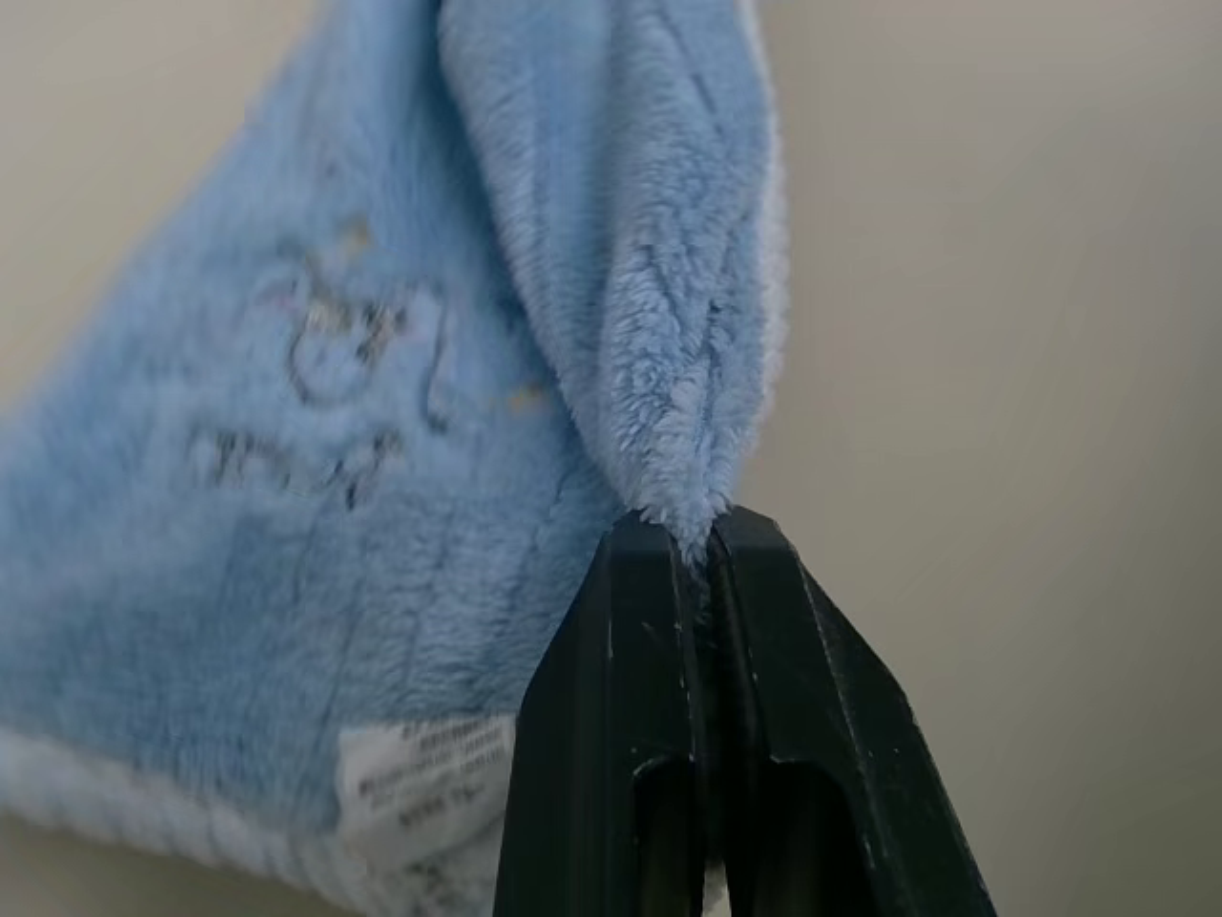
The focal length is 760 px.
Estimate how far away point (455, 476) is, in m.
0.108
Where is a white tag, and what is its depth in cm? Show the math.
Position in the image: (422, 788)
Opposite edges: (422, 723), (435, 853)
Span in the image = √((435 - 422)² + (853 - 723)²) = 131 px
True span ≈ 1.4 cm
Distance = focal length · true span / span in the image = 760 · 1.4 / 131 = 8.1 cm
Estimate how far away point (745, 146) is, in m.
0.107
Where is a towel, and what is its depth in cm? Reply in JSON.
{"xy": [455, 319], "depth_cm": 12.0}
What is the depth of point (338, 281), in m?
0.123
